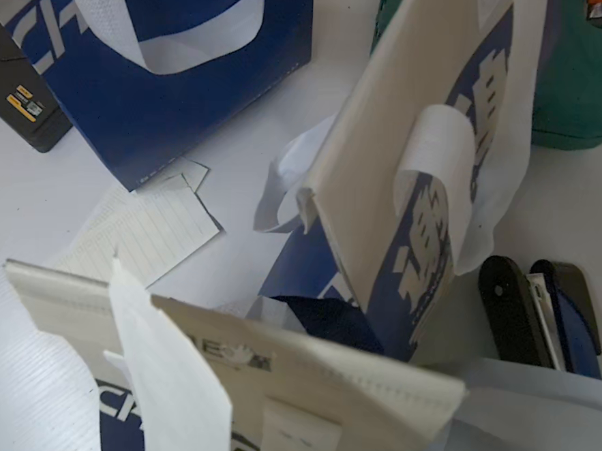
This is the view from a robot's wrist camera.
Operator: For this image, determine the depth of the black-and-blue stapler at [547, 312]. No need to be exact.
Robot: approximately 360 mm
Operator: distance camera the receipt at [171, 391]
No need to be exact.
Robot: approximately 98 mm
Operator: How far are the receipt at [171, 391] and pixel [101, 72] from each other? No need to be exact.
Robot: approximately 231 mm
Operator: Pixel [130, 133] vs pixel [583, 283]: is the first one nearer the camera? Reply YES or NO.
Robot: YES
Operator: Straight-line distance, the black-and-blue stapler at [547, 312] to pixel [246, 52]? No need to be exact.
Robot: approximately 277 mm
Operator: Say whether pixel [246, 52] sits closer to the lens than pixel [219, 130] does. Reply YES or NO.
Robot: YES
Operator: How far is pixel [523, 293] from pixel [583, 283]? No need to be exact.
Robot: approximately 63 mm
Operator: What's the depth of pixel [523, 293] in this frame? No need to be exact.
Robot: approximately 356 mm
